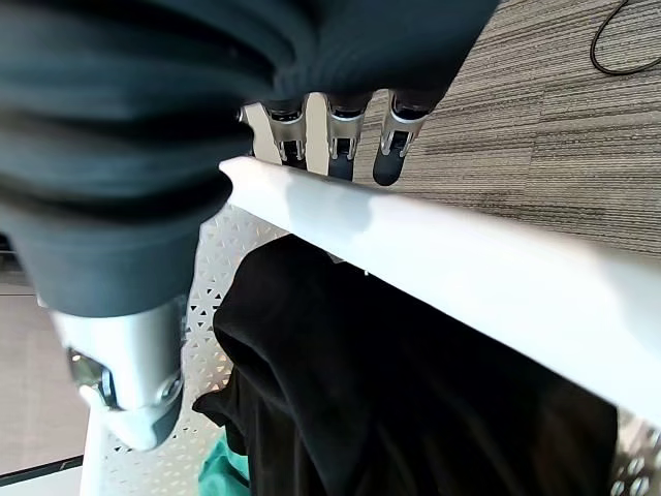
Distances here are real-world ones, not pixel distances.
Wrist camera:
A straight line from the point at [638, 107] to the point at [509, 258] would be 69.4 cm long.
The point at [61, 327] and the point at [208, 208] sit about 4.2 cm from each other.
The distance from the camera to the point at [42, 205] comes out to 5.0 cm.
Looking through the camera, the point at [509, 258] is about 7.5 cm away.
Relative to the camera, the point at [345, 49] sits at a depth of 6.4 cm.
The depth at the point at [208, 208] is 6.3 cm.
